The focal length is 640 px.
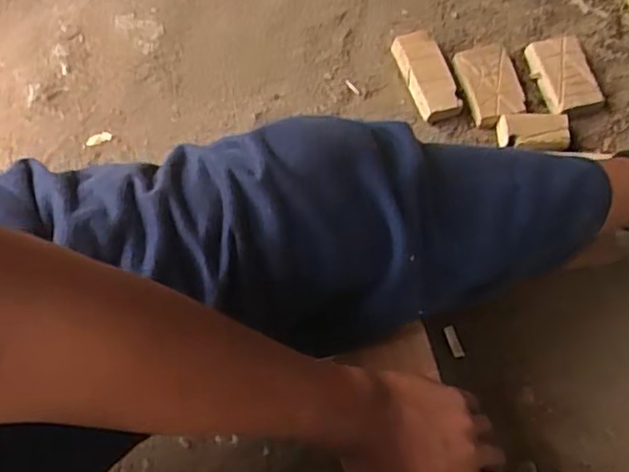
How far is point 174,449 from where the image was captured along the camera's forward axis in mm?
554

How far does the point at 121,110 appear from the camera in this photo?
2.196ft

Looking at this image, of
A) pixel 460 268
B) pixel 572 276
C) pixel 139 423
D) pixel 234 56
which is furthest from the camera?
pixel 234 56

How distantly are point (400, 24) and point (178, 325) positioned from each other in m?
0.566

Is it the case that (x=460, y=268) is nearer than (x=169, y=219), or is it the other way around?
(x=169, y=219)

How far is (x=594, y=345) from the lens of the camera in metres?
0.602

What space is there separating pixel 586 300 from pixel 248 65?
0.422 meters

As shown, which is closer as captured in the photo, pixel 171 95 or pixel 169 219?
pixel 169 219

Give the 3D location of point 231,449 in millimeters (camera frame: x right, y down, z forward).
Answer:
(-73, 187, 560)

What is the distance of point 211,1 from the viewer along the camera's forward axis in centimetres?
72.6

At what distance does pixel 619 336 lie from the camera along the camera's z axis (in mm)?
607

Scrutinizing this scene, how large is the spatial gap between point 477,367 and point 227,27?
44.9cm

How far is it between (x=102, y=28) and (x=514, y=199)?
49.2 cm

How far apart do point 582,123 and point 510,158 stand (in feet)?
0.822

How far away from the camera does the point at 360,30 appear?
728 millimetres

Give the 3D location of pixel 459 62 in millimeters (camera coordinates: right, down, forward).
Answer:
(159, -191, 701)

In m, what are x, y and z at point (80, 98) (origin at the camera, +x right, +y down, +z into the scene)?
(-0.247, -0.145, 0.672)

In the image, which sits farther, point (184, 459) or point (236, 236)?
point (184, 459)

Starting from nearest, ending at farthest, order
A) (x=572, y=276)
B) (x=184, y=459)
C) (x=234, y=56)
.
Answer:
(x=184, y=459) → (x=572, y=276) → (x=234, y=56)

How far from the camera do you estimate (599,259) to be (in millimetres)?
621

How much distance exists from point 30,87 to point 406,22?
0.421 m

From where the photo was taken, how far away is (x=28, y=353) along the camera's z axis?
0.210 metres

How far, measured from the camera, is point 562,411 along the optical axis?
1.910 feet
